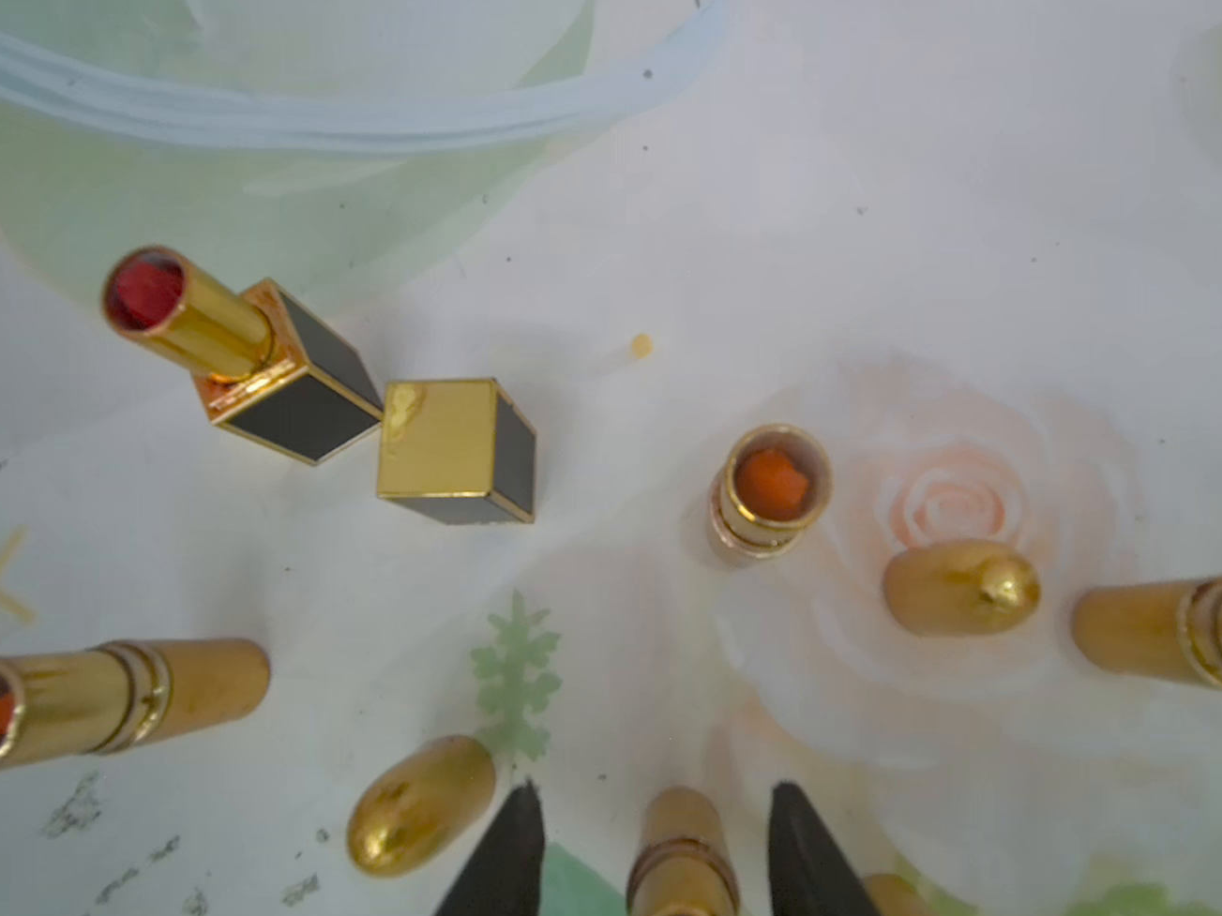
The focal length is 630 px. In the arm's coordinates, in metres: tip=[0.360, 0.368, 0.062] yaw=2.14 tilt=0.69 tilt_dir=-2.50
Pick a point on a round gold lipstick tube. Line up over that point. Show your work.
Round gold lipstick tube: at (680, 877)
Spot straight below the gripper: (671, 741)
Offset right in the image ~ 0.003 m
Offset up in the image ~ -0.010 m
Image right, in the arm's axes = (cos(yaw), sin(yaw)) = (cos(2.14), sin(2.14)) = (-0.539, 0.842)
Image up, in the arm's axes = (-sin(yaw), cos(yaw)) = (-0.842, -0.539)
Move = offset right * image right + offset up * image up = 0.003 * (-0.539, 0.842) + (-0.010) * (-0.842, -0.539) = (0.007, 0.008) m
New position = tip + move = (0.360, 0.368) + (0.007, 0.008) = (0.367, 0.376) m
Distance to move = sqrt(0.007**2 + 0.008**2) = 0.011 m
Lined up before moving (within 0.02 m)? 0.011 < 0.02, so yes
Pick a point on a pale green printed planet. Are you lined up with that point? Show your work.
Pale green printed planet: at (285, 59)
Spot straight below the gripper: (671, 741)
Offset right in the image ~ -0.117 m
Offset up in the image ~ 0.179 m
Image right, in the arm's axes = (cos(yaw), sin(yaw)) = (cos(2.14), sin(2.14)) = (-0.539, 0.842)
Image up, in the arm's axes = (-sin(yaw), cos(yaw)) = (-0.842, -0.539)
Move = offset right * image right + offset up * image up = -0.117 * (-0.539, 0.842) + 0.179 * (-0.842, -0.539) = (-0.088, -0.195) m
New position = tip + move = (0.360, 0.368) + (-0.088, -0.195) = (0.272, 0.173) m
Distance to move = sqrt((-0.088)**2 + (-0.195)**2) = 0.214 m
Lined up (within 0.02 m)? 0.214 >= 0.02, so no
